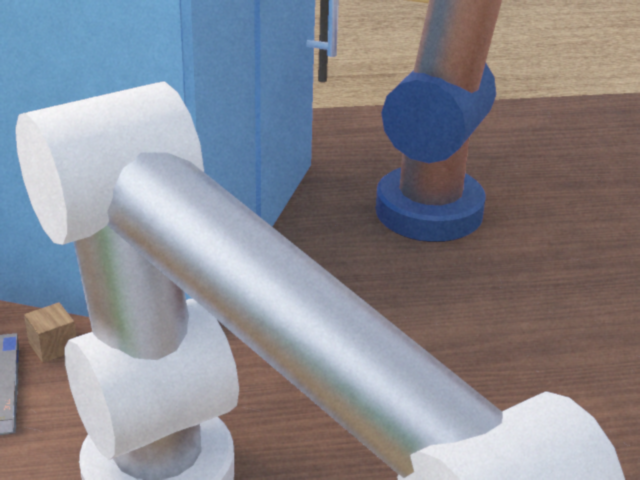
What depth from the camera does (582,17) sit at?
12.000ft

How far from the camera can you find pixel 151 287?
75.3cm

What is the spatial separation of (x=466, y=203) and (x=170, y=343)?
0.51 metres

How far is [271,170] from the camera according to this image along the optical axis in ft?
3.78

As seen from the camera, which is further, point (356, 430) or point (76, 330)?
point (76, 330)

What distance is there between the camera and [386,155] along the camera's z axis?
1.35 metres

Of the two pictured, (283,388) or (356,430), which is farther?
(283,388)

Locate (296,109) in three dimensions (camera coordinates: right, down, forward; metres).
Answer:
(-0.027, -0.150, 1.206)

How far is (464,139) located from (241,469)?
43.7cm

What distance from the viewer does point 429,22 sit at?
3.548 feet

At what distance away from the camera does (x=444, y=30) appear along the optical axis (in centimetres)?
106.7

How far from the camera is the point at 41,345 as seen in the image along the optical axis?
979 millimetres

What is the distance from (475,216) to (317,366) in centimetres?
56.8

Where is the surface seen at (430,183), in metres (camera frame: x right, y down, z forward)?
(0.123, -0.063, 1.167)

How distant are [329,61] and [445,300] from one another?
2.28 meters

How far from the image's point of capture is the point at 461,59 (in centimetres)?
108.1

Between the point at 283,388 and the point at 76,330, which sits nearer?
the point at 283,388
